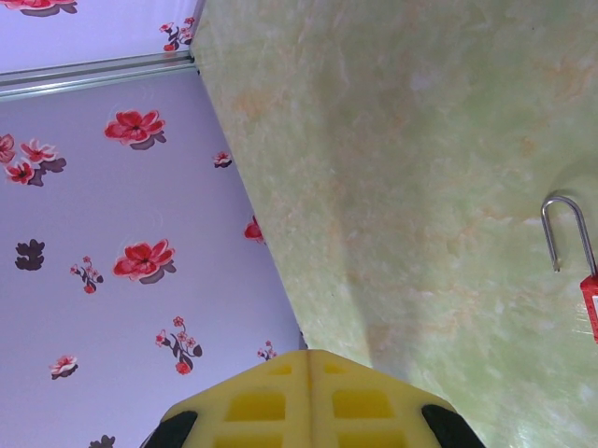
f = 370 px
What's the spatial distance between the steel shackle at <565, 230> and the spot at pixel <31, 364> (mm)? about 803 mm
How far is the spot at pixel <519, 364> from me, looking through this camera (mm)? about 328 mm
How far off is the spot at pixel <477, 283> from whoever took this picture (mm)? about 337 mm
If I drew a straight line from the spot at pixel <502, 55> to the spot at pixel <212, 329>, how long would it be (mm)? about 709 mm
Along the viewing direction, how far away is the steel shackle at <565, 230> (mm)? about 255 mm
